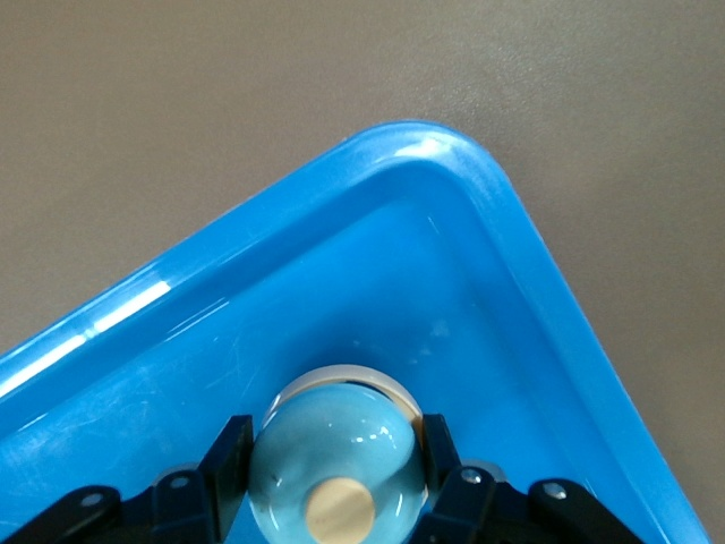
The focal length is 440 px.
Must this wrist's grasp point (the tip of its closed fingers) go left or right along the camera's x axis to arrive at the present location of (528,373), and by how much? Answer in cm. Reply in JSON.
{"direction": "right", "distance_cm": 7.6}

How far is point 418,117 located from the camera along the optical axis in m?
0.172

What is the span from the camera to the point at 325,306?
0.573ft

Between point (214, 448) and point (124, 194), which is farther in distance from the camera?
point (124, 194)

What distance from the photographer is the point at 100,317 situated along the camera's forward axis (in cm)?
14.1

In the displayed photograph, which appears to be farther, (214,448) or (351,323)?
(351,323)

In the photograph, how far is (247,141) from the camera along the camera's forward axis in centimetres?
17.2

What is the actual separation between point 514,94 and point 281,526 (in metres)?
0.173

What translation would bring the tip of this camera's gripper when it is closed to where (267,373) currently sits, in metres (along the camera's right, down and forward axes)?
(-0.028, -0.020, 0.013)

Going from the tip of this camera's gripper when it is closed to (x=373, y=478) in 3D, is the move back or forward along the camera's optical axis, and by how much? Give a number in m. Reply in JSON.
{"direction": "back", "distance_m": 0.034}

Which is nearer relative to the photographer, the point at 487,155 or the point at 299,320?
the point at 487,155

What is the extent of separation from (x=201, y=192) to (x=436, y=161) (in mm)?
94

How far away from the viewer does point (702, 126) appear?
173mm

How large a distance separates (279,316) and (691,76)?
189mm

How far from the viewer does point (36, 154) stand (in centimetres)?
17.1

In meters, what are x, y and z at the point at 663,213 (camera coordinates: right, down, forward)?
(0.121, -0.024, 0.177)

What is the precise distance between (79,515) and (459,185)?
13.4 centimetres

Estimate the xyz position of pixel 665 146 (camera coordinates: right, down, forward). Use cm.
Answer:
(12.0, -5.1, 17.4)

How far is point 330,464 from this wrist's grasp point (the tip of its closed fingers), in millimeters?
34

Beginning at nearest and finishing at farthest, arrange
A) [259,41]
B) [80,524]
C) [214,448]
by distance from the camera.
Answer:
[80,524] → [214,448] → [259,41]

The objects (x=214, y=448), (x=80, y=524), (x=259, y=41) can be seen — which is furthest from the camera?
(x=259, y=41)

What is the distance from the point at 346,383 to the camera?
5.89 inches

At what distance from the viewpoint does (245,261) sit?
149mm

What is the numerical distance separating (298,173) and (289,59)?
0.200 ft

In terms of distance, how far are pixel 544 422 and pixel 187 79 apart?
0.651 ft

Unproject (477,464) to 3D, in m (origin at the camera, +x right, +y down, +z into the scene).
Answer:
(0.030, 0.051, 0.117)

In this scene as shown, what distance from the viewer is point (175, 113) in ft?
0.560
